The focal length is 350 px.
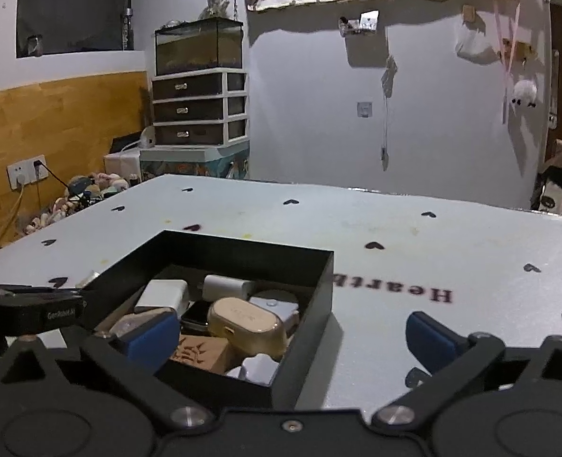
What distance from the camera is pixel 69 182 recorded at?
1.089 meters

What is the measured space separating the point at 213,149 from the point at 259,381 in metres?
1.057

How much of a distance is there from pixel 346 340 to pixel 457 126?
1.021 meters

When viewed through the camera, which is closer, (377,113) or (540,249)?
(540,249)

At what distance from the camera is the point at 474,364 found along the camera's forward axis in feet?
0.223

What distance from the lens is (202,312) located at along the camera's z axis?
12.81 inches

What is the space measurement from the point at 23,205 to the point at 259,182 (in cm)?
88.6

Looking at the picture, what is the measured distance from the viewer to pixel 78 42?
3.752ft

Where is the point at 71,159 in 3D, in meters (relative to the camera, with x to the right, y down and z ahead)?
(-0.810, -0.264, 1.173)

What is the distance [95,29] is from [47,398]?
165.3 cm

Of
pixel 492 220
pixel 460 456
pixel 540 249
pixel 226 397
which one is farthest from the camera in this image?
pixel 492 220

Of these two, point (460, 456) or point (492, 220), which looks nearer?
point (460, 456)

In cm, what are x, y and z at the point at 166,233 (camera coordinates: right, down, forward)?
(-12.7, 0.5, 38.0)

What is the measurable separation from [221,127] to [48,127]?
65.9 centimetres

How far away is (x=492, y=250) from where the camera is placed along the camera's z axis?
441 millimetres

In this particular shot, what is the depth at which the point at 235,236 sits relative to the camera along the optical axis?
1.716 ft

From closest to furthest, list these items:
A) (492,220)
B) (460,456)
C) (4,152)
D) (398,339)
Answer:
(460,456) → (398,339) → (492,220) → (4,152)

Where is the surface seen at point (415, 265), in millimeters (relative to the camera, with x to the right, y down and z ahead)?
(169, 47, 422)

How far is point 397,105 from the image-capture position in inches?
44.02

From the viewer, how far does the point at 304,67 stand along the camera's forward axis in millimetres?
1196

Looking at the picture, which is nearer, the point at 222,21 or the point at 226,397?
the point at 226,397

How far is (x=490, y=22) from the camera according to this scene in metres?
0.856

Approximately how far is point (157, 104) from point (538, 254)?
1285 millimetres
